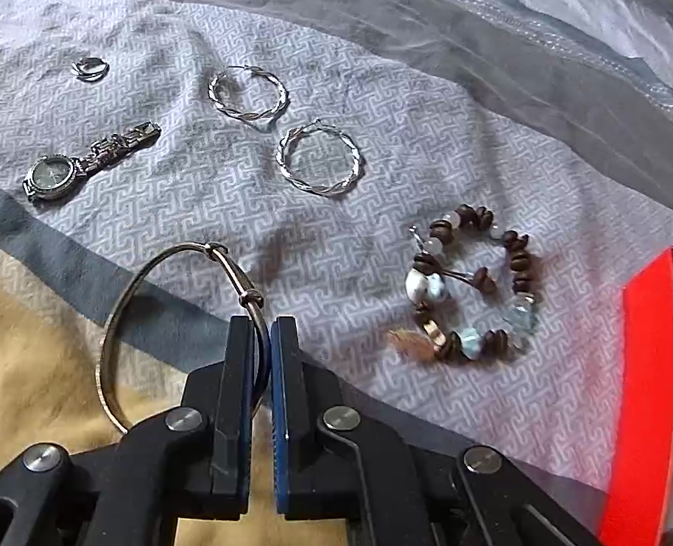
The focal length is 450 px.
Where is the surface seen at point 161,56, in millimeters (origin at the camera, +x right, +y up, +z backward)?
(-94, 118, -215)

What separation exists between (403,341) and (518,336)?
0.175ft

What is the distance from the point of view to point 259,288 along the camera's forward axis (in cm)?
16.5

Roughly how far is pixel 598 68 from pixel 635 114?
6.2cm

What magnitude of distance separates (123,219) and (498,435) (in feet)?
0.556

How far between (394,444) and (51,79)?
0.245 meters

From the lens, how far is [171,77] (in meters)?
0.209

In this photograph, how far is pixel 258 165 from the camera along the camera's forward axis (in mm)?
193

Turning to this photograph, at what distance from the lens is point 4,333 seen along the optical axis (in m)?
0.131

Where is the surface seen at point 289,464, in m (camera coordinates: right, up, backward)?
(-0.007, -0.034, -0.075)

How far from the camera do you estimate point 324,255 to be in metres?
0.179

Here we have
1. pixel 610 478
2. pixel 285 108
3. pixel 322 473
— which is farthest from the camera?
pixel 285 108

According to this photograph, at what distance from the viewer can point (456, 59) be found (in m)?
0.262

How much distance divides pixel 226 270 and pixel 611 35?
50.8cm

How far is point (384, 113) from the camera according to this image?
0.225 m

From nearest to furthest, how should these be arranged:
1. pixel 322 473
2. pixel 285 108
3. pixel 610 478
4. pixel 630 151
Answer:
pixel 322 473 → pixel 610 478 → pixel 285 108 → pixel 630 151

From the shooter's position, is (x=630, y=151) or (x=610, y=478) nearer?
(x=610, y=478)

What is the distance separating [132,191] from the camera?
17.4cm

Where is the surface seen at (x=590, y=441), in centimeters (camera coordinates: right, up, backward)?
(11.0, -7.4, -16.2)

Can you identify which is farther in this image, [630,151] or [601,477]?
[630,151]

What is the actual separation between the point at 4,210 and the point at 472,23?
1.145ft

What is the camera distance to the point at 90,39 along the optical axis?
216 mm
